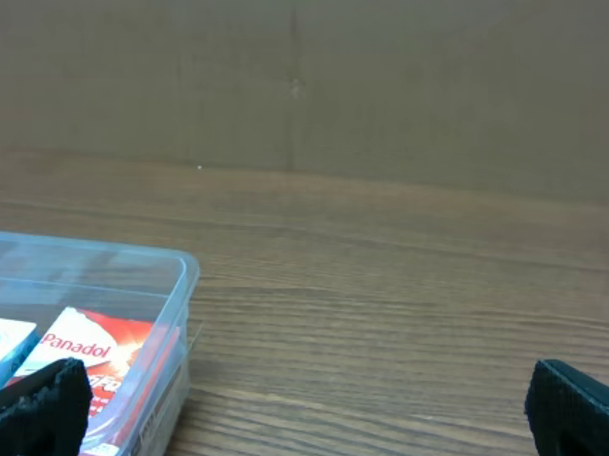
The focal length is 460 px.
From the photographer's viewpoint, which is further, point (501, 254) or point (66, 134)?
point (66, 134)

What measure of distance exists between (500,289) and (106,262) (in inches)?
13.21

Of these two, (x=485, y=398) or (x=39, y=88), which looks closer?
(x=485, y=398)

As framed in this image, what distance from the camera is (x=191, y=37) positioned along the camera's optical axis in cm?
55.8

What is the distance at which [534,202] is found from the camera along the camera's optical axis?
58.4 centimetres

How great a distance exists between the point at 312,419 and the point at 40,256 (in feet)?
0.66

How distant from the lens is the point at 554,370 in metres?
0.09

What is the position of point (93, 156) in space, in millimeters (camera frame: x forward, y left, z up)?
(659, 305, 103)

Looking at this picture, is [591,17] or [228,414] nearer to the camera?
[228,414]

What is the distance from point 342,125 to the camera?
1.927 ft

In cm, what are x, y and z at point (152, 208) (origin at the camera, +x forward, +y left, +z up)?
(53.5, 17.6, 2.3)

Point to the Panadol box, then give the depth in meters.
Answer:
(104, 335), 0.262 meters

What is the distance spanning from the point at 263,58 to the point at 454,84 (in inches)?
9.08

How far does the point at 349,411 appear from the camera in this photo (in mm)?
306

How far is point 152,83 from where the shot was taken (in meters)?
0.59

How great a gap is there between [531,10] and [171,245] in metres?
0.46

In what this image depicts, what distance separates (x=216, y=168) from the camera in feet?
2.10

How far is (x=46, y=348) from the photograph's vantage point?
0.820 ft
